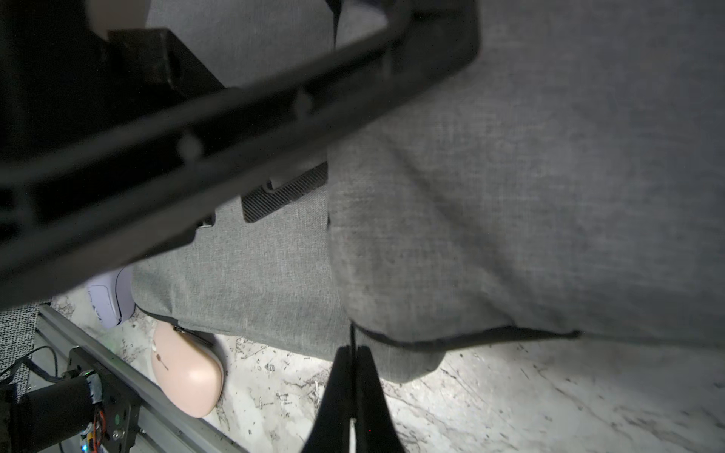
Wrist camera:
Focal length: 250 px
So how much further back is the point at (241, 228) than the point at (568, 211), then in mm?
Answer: 121 mm
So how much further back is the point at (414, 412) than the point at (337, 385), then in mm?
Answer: 88 mm
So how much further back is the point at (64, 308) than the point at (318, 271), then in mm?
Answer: 278 mm
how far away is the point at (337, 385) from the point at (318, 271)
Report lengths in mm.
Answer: 95 mm
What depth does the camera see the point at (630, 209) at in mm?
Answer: 72 mm
